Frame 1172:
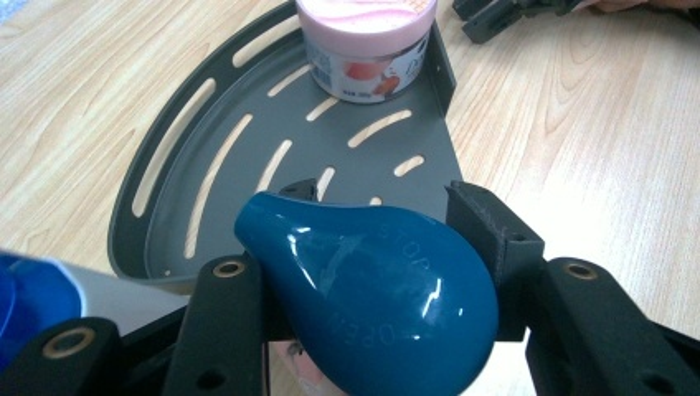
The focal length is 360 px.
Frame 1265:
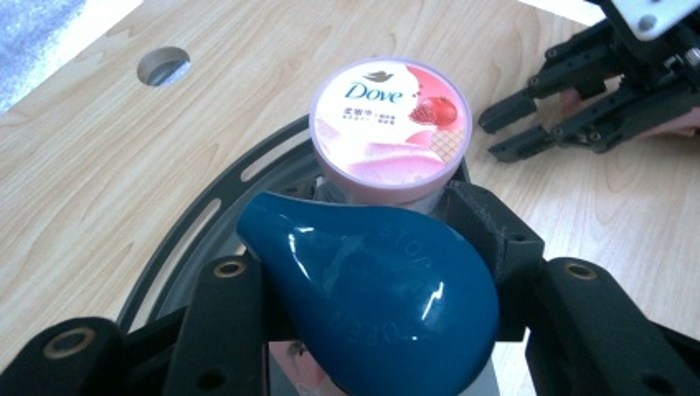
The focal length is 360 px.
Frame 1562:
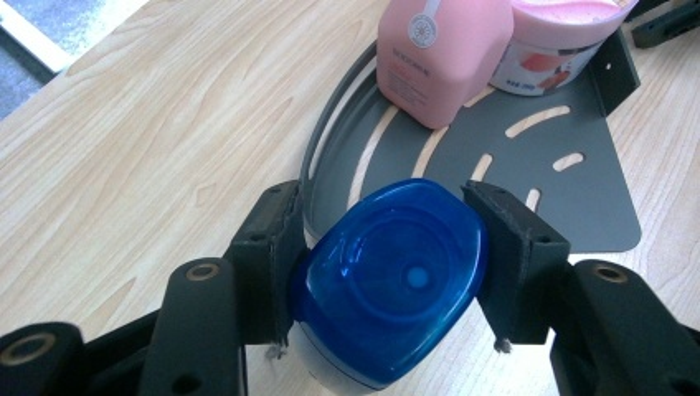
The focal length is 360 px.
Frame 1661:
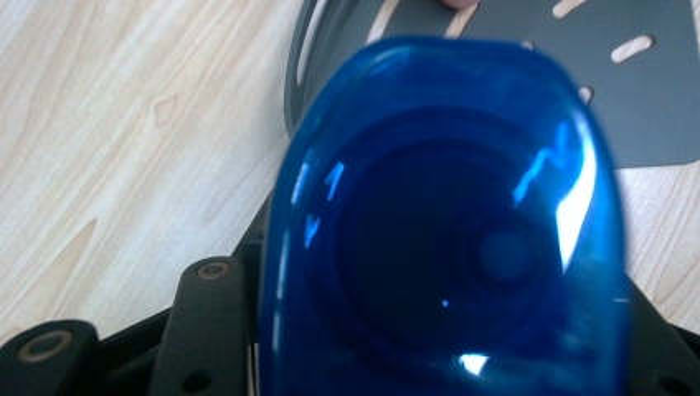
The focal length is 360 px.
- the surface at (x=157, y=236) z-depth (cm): 19.9
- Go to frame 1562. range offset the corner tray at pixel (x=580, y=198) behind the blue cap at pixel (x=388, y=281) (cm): 16.4
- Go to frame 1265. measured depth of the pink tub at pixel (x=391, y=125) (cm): 21.1
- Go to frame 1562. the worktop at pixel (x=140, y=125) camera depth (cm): 29.1
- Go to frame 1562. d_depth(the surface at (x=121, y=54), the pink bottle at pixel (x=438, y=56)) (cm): 11.8
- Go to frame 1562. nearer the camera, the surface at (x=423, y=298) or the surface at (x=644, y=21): surface at (x=423, y=298)
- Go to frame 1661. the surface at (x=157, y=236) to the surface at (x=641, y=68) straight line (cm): 28.4
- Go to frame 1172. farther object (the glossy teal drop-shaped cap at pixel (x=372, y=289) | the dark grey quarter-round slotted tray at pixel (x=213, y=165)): dark grey quarter-round slotted tray
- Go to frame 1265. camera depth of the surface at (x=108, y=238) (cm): 26.3
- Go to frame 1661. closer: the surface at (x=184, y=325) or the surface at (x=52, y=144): surface at (x=184, y=325)
